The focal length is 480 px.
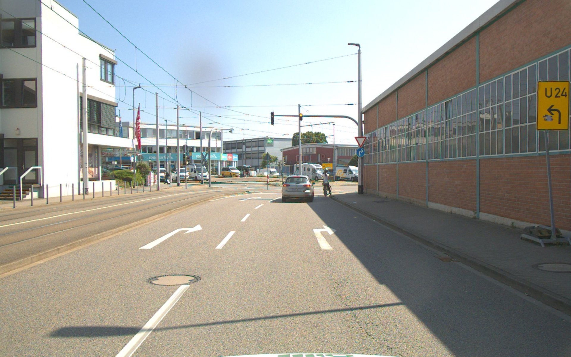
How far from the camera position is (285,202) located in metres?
27.3

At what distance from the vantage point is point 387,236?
474 inches

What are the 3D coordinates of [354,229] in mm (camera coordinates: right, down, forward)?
(1842, 1470, 13820)

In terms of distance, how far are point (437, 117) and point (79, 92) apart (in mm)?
26352

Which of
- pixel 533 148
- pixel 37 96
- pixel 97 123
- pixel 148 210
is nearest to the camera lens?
pixel 533 148

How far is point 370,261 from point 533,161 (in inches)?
201

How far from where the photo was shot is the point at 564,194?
32.3 ft

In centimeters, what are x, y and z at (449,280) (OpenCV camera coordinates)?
(236, 147, 710)

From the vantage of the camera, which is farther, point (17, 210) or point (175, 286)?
point (17, 210)

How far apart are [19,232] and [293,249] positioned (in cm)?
726

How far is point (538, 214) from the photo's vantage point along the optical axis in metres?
10.9

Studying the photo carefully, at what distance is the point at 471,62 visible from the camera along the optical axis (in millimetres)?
14669

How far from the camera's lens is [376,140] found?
32.7m

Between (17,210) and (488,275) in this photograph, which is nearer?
(488,275)

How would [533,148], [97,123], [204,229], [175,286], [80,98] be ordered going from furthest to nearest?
[97,123] → [80,98] → [204,229] → [533,148] → [175,286]

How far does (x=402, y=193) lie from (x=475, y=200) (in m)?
8.85

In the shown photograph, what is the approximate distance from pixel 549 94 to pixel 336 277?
5.40 metres

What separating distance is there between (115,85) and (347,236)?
115 ft

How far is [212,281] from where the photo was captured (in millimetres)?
6942

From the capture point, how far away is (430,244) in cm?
1068

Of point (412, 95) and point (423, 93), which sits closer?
point (423, 93)

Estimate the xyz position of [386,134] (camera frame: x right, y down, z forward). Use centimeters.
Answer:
(540, -219, 2692)

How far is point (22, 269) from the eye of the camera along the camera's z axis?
25.7 ft
